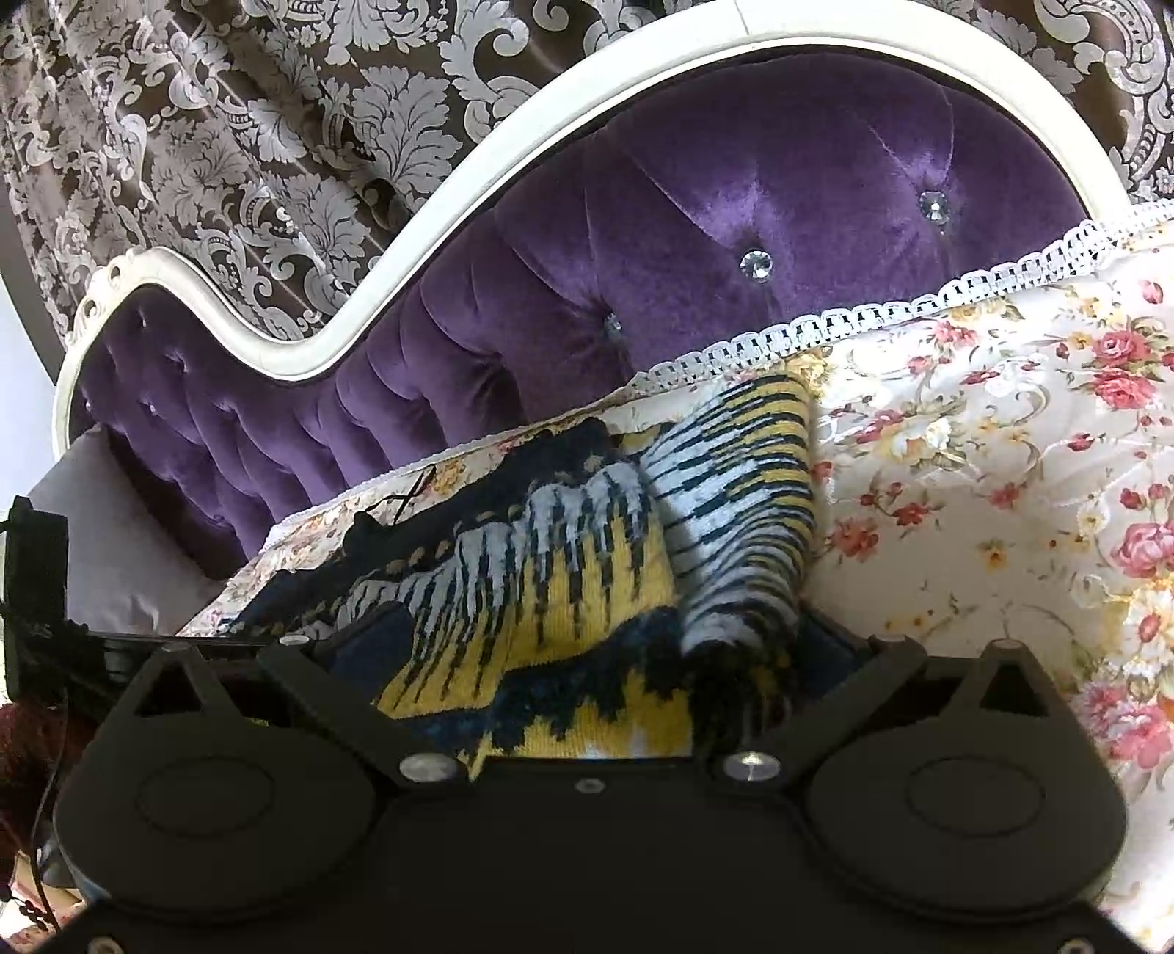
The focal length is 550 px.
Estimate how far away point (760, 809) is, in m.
0.050
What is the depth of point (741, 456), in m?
0.165
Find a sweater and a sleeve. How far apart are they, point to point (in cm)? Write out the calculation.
Sweater: at (543, 573), depth ≈ 16.8 cm
Sleeve: at (742, 500), depth ≈ 15.0 cm
Gap in the image plane ≈ 6.2 cm
Depth gap = 16.8 - 15.0 = 1.8 cm
Total distance = sqrt(gap in the image plane^2 + depth gap^2) = sqrt(6.2^2 + 1.8^2) = 6.5 cm
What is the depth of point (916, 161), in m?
0.184
